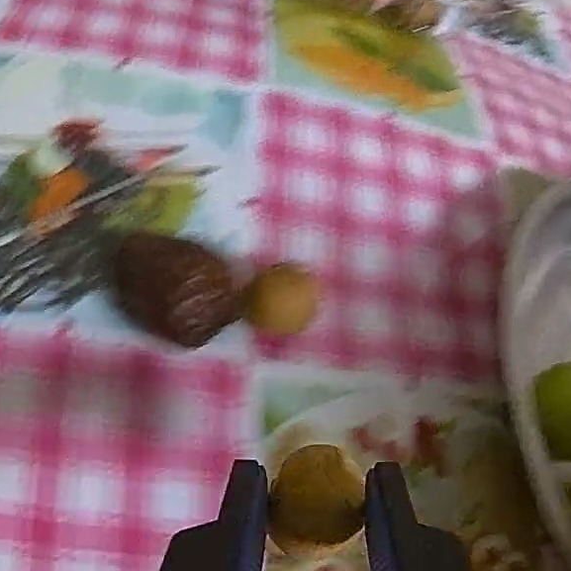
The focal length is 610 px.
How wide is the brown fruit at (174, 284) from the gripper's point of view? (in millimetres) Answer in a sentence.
For the brown fruit at (174, 284), the width is 42 mm.
